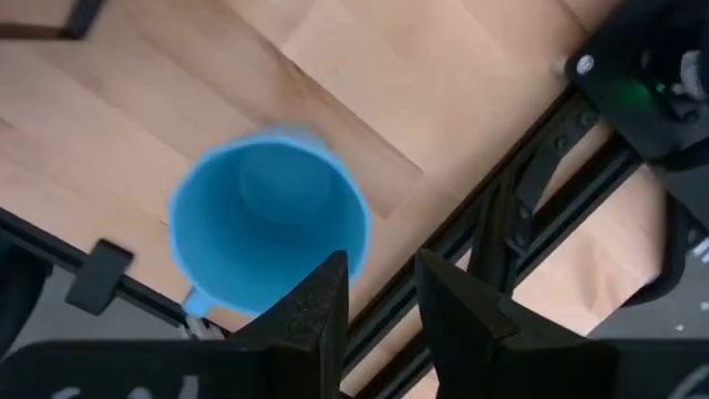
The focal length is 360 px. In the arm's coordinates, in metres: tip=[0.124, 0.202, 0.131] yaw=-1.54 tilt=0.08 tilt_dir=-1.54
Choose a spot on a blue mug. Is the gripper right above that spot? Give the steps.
Blue mug: pixel (267, 226)
Going straight down, the gripper lands at: (351, 153)
Error right in the picture ≈ -0.057 m
Error up in the picture ≈ -0.047 m
Picture right, in the arm's axes = (cos(yaw), sin(yaw)) = (cos(-1.54), sin(-1.54)) = (0.031, -1.000)
Picture up, in the arm's axes = (-sin(yaw), cos(yaw)) = (1.000, 0.031)
Move = error right × picture right + error up × picture up = -0.057 × (0.031, -1.000) + (-0.047) × (1.000, 0.031) = (-0.049, 0.056) m
New position = tip + move = (0.124, 0.202) + (-0.049, 0.056) = (0.075, 0.258) m
Distance to move = √((-0.049)² + 0.056²) = 0.074 m
Lined up (within 0.02 m)? 0.074 ≥ 0.02, so no
